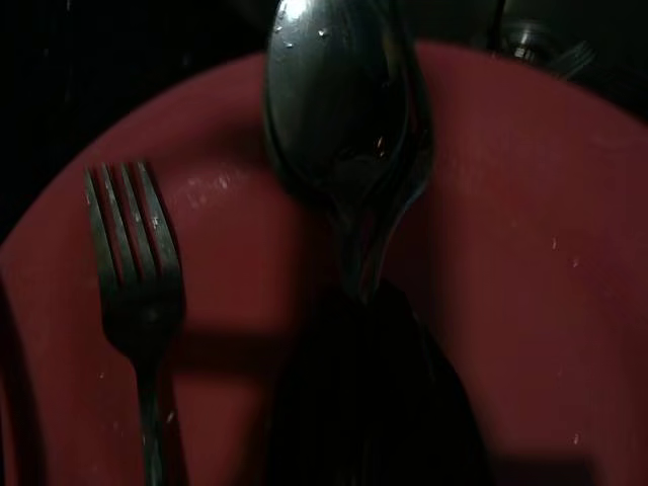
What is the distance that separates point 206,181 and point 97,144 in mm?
37

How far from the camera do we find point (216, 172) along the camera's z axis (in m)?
0.118

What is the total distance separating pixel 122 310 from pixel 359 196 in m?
0.071

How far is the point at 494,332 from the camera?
10.3cm

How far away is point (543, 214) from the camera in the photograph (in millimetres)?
108

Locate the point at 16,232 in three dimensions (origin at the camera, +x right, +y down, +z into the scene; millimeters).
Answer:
(-93, -3, 122)

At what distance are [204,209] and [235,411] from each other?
0.057 metres

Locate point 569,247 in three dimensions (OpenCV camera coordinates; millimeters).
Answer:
(63, 2, 106)

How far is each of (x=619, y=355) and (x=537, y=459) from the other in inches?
1.26

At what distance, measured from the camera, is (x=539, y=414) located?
97 millimetres

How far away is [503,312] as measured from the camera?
0.341ft

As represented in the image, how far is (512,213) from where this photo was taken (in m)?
0.111

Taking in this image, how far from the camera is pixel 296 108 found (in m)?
0.098

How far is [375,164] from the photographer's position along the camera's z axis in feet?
0.312

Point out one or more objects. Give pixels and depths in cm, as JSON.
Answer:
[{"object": "fork", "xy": [138, 294], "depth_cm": 11.2}, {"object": "spoon bowl", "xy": [343, 100], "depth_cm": 9.5}]
